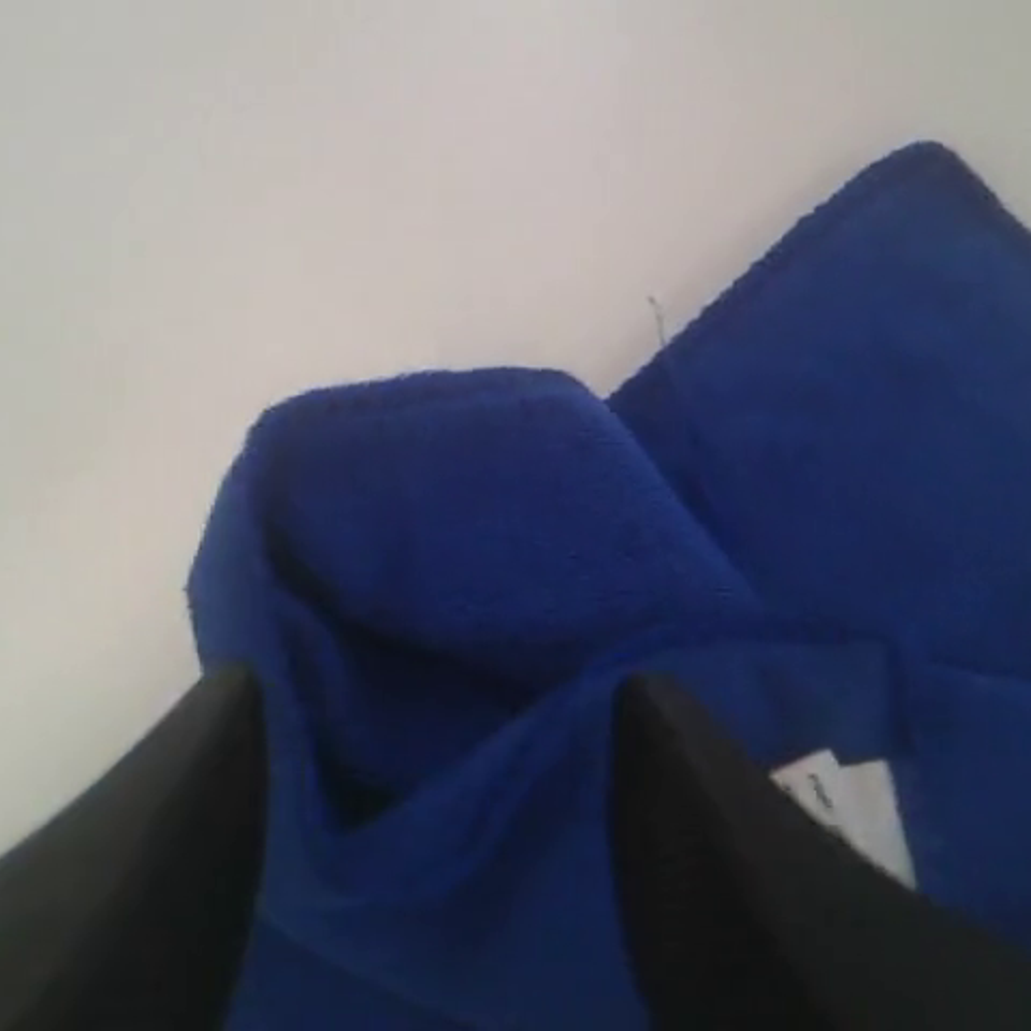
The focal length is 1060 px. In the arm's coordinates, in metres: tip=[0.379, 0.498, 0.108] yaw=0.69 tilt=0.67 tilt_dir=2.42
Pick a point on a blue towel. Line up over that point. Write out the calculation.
Blue towel: at (840, 514)
Going straight down, the gripper lands at: (480, 774)
Offset right in the picture ≈ 0.076 m
Offset up in the picture ≈ 0.054 m
Picture right, in the arm's axes = (cos(yaw), sin(yaw)) = (cos(0.69), sin(0.69)) = (0.771, 0.637)
Picture up, in the arm's axes = (-sin(yaw), cos(yaw)) = (-0.637, 0.771)
Move = offset right * picture right + offset up * picture up = 0.076 * (0.771, 0.637) + 0.054 * (-0.637, 0.771) = (0.024, 0.090) m
Goal = tip + move = (0.379, 0.498) + (0.024, 0.090) = (0.403, 0.588) m
Length of the move = sqrt(0.024^2 + 0.090^2) = 0.093 m
Already lined up (within 0.02 m)? 0.093 >= 0.02, so no
